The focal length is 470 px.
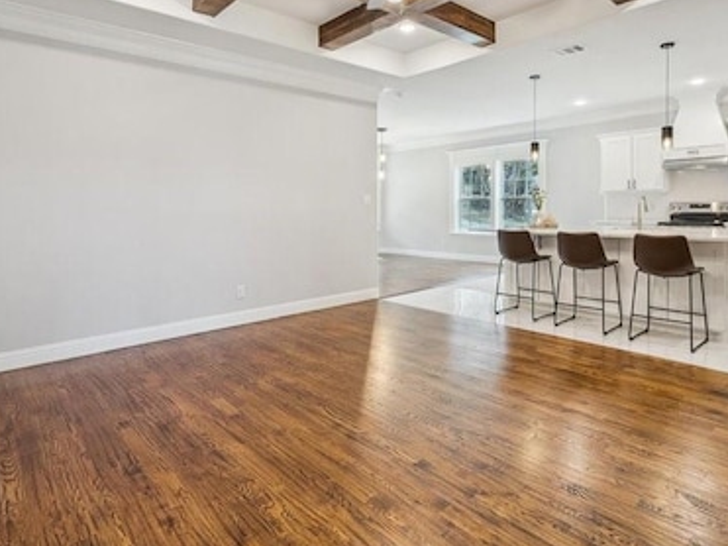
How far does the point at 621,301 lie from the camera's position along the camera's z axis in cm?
464

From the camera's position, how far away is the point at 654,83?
551 centimetres

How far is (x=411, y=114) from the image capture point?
25.0 feet

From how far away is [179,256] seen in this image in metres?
4.52

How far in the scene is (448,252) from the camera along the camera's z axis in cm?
1036

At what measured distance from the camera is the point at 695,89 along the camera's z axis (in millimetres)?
5735

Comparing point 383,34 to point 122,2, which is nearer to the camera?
point 122,2

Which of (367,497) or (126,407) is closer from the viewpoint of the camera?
(367,497)

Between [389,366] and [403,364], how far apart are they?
110 millimetres

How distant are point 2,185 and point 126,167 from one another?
0.87 m

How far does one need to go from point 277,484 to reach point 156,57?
3.78 m

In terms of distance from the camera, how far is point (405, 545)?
1.78 meters

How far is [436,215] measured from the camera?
10446mm

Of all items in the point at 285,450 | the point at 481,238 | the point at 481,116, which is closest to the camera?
the point at 285,450

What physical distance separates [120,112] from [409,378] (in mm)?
3308

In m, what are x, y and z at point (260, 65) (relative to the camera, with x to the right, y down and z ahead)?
(-1.07, -2.18, 4.68)

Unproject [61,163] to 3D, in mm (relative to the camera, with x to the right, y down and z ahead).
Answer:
(-2424, -910, 3796)

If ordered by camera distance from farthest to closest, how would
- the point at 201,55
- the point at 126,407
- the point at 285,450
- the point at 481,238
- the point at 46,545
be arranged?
the point at 481,238 → the point at 201,55 → the point at 126,407 → the point at 285,450 → the point at 46,545

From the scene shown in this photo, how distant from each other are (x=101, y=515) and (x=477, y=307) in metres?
4.28

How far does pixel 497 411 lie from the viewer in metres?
2.81

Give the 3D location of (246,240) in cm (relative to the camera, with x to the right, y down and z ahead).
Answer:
(-122, -38, 497)

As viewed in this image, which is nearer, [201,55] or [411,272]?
[201,55]

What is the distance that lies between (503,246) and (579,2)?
248 cm
